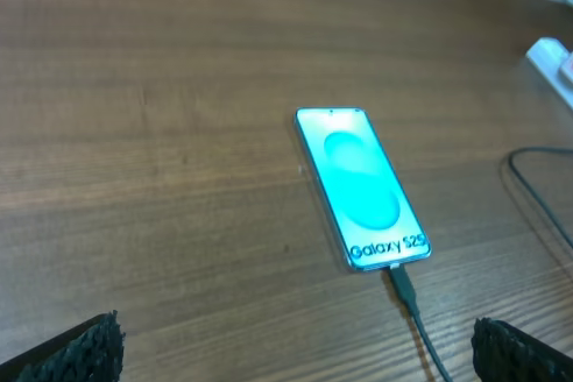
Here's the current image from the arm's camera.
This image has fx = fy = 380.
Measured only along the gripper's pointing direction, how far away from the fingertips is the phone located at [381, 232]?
That'd be 168 mm.
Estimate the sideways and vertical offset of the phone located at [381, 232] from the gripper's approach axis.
You'd move 56 mm to the right and 68 mm down.
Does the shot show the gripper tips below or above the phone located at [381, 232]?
The gripper tips appear below the phone located at [381, 232] in the shot.
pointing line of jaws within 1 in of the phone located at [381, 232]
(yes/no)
No
